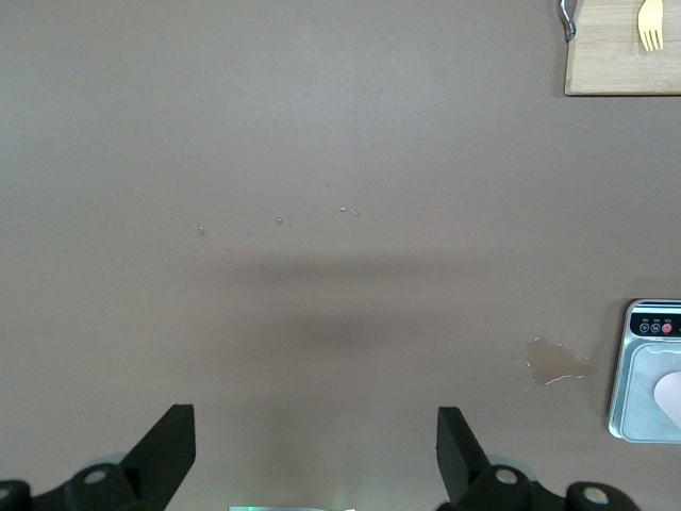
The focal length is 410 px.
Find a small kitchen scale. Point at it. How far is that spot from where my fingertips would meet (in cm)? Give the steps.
Where the fingertips would meet: at (317, 416), depth ≈ 16.4 cm
Small kitchen scale: at (646, 393), depth ≈ 54.3 cm
Ahead = object depth − fingertip depth = 54.3 − 16.4 = 37.9 cm
Right of the fingertips ≈ 41.2 cm
Down from the fingertips ≈ 11.5 cm
Straight-line distance = √(ahead² + right² + down²) = √(37.9² + 41.2² + 11.5²) = 57.1 cm
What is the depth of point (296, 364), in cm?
58.0
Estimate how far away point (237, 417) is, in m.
0.60
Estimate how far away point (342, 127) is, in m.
0.51
